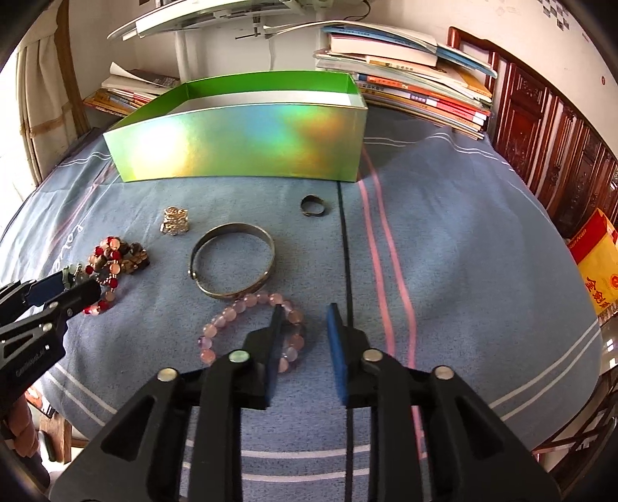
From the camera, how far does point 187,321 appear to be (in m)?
0.12

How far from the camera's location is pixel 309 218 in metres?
0.18

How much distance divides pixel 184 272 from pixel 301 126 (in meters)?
0.14

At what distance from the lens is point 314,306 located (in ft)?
0.43

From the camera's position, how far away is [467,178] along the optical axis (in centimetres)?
22.3

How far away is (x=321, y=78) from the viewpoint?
284 mm

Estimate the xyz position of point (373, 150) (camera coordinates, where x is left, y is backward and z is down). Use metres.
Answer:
(-0.076, -0.243, -0.112)

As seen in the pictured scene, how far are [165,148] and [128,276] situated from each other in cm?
12.5

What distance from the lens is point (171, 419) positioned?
4.7cm

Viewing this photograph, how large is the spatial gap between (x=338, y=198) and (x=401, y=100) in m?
0.28

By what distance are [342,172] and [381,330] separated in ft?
0.45

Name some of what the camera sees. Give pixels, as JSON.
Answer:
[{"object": "pink bead bracelet", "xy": [250, 302]}]

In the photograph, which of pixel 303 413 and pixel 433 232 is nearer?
pixel 303 413

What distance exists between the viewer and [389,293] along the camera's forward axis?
0.450 feet

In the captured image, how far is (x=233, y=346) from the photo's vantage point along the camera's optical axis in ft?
0.38

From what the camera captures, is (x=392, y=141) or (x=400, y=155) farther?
(x=392, y=141)

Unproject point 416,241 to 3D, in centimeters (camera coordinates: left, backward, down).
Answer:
(-8.2, -16.3, -0.7)

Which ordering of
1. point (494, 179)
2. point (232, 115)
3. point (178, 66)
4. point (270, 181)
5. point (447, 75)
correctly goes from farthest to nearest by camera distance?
point (178, 66), point (447, 75), point (494, 179), point (270, 181), point (232, 115)
